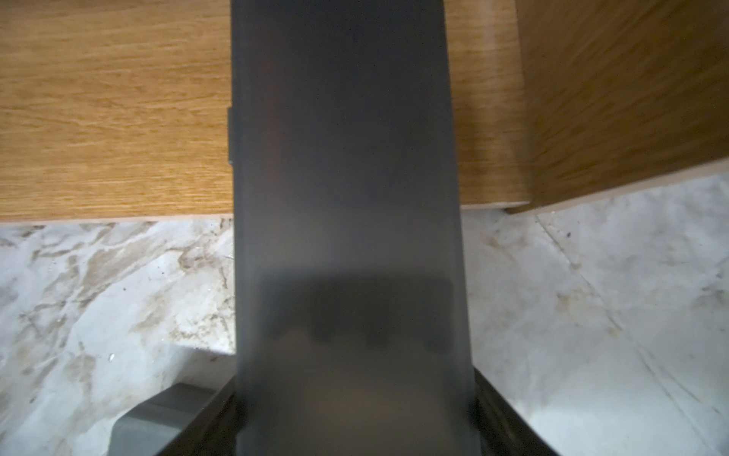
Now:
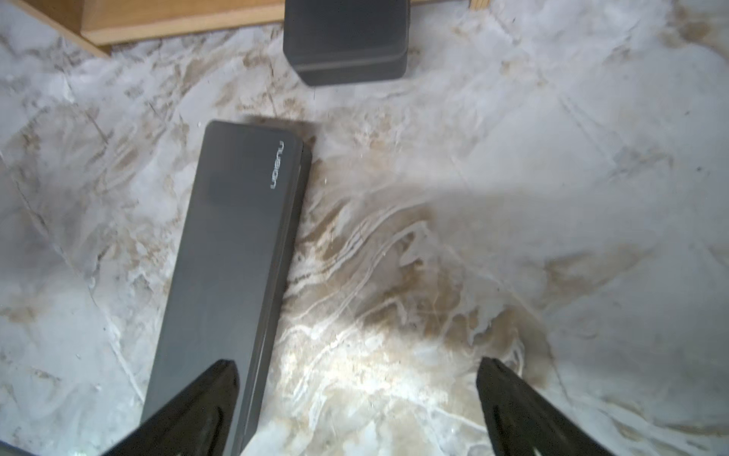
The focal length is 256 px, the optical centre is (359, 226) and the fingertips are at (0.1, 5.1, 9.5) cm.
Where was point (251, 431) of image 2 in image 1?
out of view
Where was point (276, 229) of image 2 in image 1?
out of view
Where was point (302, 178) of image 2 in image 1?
out of view
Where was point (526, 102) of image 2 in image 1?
[595, 356]
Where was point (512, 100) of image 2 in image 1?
[576, 352]
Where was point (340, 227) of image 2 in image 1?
out of view
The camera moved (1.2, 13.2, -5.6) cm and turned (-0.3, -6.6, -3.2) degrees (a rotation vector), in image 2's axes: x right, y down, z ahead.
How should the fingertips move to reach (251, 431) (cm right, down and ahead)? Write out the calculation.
In image 1: out of view, so can't triangulate
Estimated depth ≈ 16.6 cm
Right of the camera ≈ -7.0 cm
Down from the camera ≈ 12.4 cm
From the fingertips = (right, down, depth) − fingertips = (-7.0, 12.4, 16.6) − (0.1, 5.1, 9.5) = (-7.1, 7.3, 7.1) cm
Between the fingers? no
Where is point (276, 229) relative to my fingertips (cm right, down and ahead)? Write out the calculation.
In image 1: out of view, so can't triangulate
Estimated depth ≈ 15.4 cm
Right of the camera = (x − centre x) × depth / focal length = (276 − 359) × 15.4 / 256 = -5.0 cm
Down from the camera = (y − centre y) × depth / focal length = (229 − 226) × 15.4 / 256 = 0.2 cm
From the fingertips = (right, down, depth) − fingertips = (-5.0, 0.2, 15.4) − (0.1, 5.1, 9.5) = (-5.1, -4.9, 5.9) cm
Between the fingers? no
